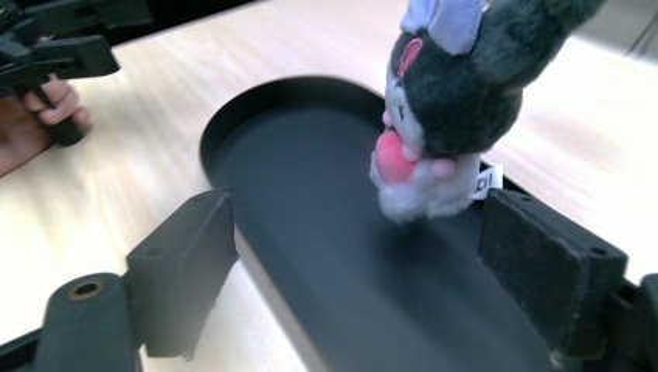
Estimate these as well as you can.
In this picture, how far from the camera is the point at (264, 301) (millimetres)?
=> Roughly 201 millimetres from the viewpoint.
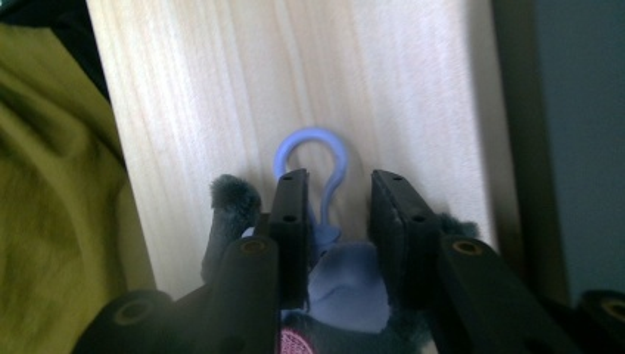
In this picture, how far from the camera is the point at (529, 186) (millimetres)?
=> Roughly 109 millimetres from the viewpoint.
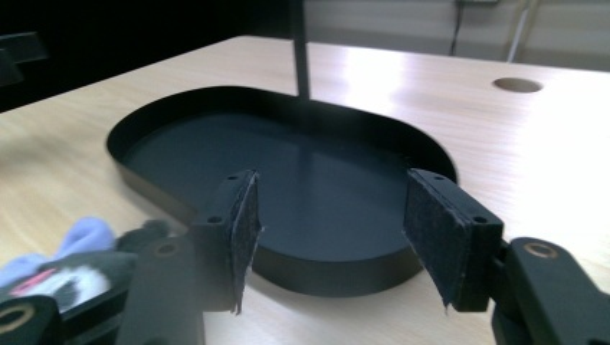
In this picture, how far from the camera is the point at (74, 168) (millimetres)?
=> Roughly 283 millimetres from the viewpoint.
